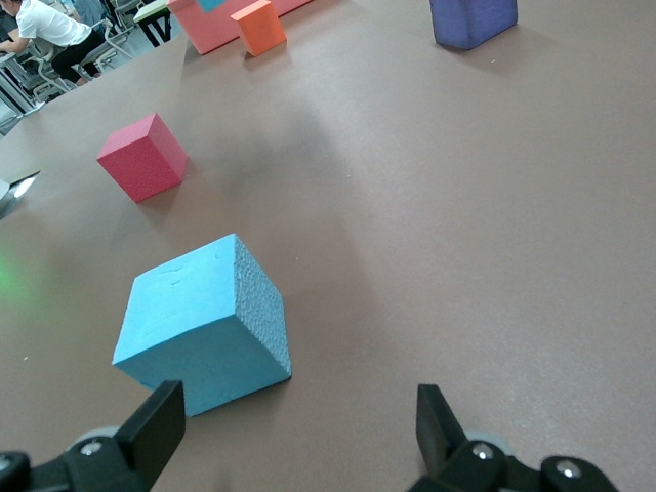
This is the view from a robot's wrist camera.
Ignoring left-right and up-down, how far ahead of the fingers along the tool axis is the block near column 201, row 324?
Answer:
Still 1.0 cm.
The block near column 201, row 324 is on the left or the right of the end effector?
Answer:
It's left for the block near column 201, row 324.
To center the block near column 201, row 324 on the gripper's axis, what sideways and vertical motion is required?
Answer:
It's 4.5 cm left and 2.6 cm up.
